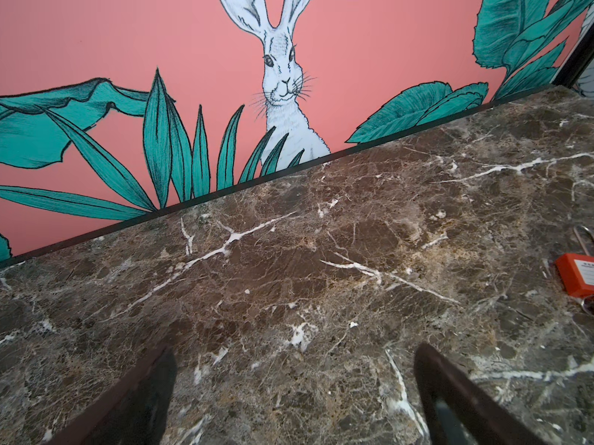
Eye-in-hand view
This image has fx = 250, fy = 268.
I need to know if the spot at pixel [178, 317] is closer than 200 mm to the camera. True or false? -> false
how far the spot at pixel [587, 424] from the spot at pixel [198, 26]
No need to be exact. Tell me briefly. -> I'd say 545 mm.
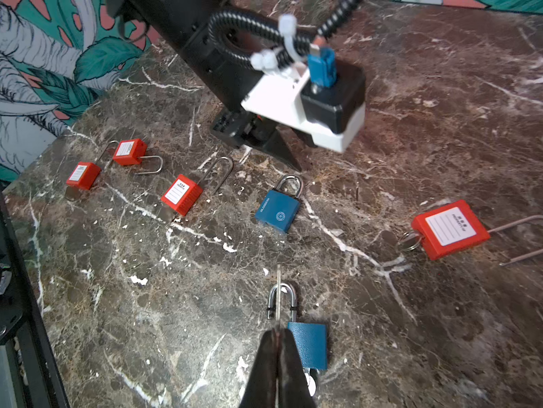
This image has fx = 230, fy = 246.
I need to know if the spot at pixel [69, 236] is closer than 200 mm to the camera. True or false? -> false
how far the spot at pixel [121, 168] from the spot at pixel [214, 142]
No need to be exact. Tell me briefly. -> I'd say 191 mm.
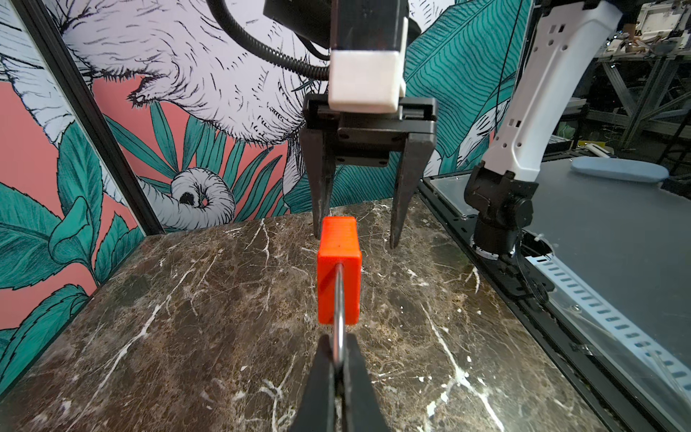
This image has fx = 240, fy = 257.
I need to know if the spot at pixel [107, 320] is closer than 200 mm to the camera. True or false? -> false
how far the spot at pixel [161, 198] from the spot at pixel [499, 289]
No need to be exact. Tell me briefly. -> I'd say 793 mm.
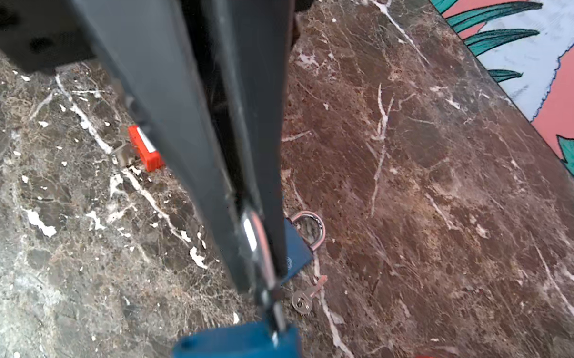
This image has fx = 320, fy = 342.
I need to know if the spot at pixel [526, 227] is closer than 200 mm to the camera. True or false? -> false
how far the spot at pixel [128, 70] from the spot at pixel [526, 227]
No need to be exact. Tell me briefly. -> I'd say 450 mm.
